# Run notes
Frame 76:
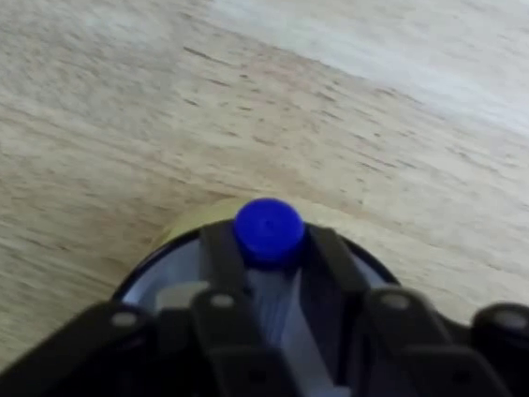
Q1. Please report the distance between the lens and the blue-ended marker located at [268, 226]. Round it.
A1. I'd estimate 17 cm.

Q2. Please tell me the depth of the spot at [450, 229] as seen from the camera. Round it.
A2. Its depth is about 29 cm.

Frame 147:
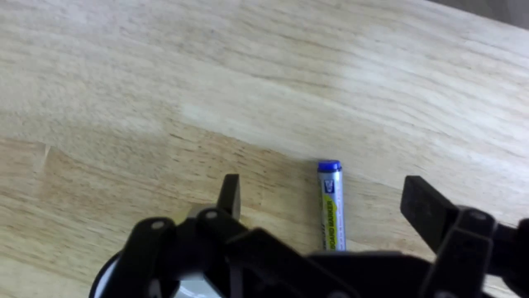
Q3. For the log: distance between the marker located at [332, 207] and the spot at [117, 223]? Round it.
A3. 18 cm or so.

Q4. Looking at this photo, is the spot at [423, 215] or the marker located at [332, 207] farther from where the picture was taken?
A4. The marker located at [332, 207] is the farther one.

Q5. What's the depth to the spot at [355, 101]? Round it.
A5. The camera is 23 cm from the spot at [355, 101].

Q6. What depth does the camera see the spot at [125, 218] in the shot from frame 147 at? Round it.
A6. Somewhere near 26 cm.

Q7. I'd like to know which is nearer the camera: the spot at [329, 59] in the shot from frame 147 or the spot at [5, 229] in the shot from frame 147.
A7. The spot at [329, 59] in the shot from frame 147 is closer to the camera.

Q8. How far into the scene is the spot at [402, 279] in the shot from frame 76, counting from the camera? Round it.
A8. About 29 cm.

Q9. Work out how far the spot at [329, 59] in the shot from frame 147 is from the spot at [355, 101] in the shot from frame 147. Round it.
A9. Best guess: 4 cm.

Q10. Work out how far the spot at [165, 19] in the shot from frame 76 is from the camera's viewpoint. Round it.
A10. Estimated at 27 cm.

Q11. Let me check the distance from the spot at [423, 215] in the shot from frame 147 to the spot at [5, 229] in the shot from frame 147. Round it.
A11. Just about 33 cm.

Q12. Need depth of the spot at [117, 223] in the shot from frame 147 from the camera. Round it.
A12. It's 26 cm away.

